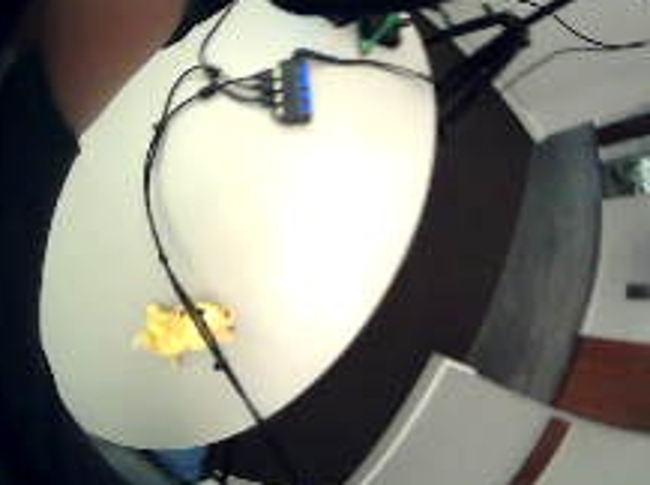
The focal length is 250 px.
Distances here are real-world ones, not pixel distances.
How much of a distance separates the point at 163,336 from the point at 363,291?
23.5 cm

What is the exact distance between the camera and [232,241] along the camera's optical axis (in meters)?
0.261

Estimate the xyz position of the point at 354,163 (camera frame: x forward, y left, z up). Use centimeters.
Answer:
(29.5, -3.7, 9.9)

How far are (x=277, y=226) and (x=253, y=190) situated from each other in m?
0.049

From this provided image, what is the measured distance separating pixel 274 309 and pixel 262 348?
0.051m

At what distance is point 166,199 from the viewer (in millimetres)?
240

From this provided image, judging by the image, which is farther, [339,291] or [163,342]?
[339,291]

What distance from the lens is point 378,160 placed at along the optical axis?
304 millimetres

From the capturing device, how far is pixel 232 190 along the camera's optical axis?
26.0 cm

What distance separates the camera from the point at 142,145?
9.01 inches

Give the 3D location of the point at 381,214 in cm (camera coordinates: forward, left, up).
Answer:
(30.6, -7.2, 3.6)

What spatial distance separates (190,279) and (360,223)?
0.695 ft

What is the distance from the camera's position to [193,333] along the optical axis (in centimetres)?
21.7

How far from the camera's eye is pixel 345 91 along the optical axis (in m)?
0.290

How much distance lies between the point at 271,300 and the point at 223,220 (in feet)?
0.341

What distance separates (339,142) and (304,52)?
13.2cm

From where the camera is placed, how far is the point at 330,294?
0.290 metres

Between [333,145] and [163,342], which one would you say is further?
[333,145]

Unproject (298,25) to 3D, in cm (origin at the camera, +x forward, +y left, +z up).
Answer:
(26.8, 5.0, 32.1)

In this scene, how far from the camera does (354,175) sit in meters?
0.296
